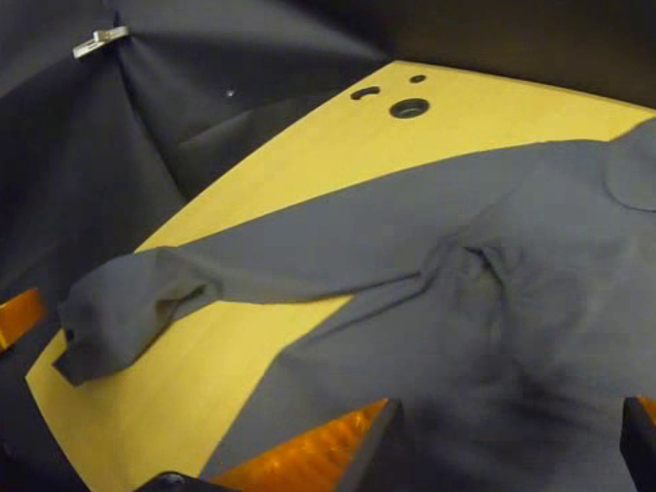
Estimate the camera's range to point (x=523, y=10).
a: 393 millimetres b: 583 millimetres
a: 393 millimetres
What is the depth value of point (x=590, y=128)?
a: 239 millimetres b: 415 millimetres
b: 415 millimetres
From where the camera is, is point (x=323, y=49) the more distant one compared to point (x=628, y=117)?
a: Yes b: No
a: Yes
Range to point (x=461, y=100)?
a: 537 millimetres b: 171 millimetres c: 951 millimetres d: 303 millimetres
a: 537 millimetres
What's the straight distance from point (x=290, y=357) over to point (x=628, y=117)?
a: 870 millimetres b: 480 millimetres
b: 480 millimetres
How far back from the lens is point (x=156, y=101)?
a: 774 millimetres b: 1952 millimetres c: 1229 millimetres d: 3101 millimetres
a: 774 millimetres
